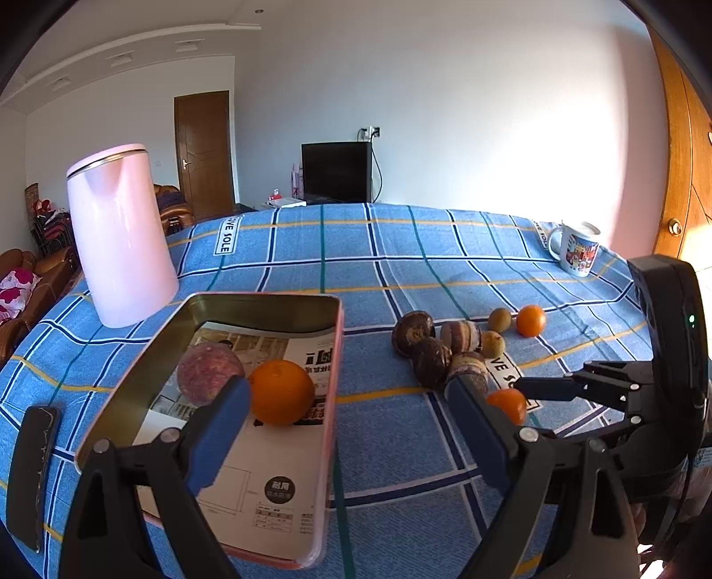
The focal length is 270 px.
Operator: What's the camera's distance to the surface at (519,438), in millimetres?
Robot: I'd estimate 62mm.
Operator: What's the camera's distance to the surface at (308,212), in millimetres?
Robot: I'd estimate 432mm.
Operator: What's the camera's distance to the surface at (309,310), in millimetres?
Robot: I'd estimate 237mm.
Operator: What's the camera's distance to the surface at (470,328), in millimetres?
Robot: I'd estimate 217mm.
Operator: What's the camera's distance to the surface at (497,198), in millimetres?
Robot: I'd estimate 1121mm.
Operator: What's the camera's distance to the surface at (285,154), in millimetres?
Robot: I'd estimate 2472mm.
